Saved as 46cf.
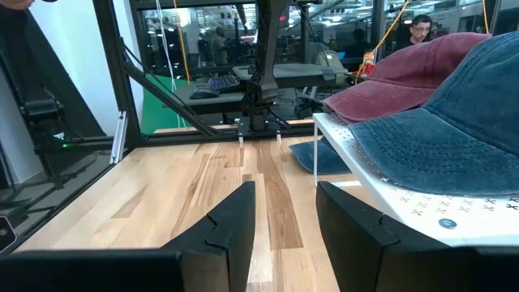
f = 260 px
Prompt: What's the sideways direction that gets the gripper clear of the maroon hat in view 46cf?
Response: left

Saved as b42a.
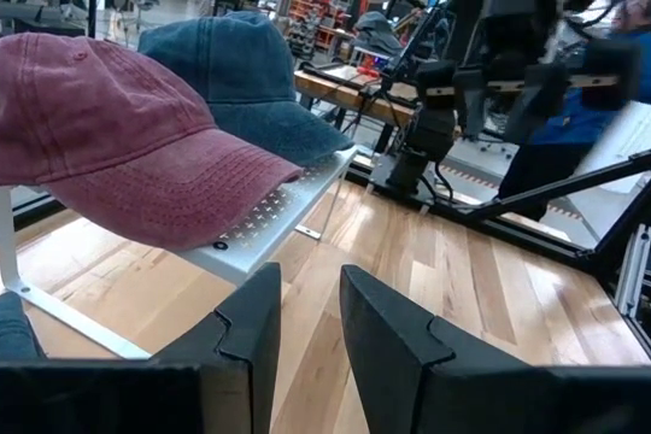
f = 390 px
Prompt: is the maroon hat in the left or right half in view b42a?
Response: left

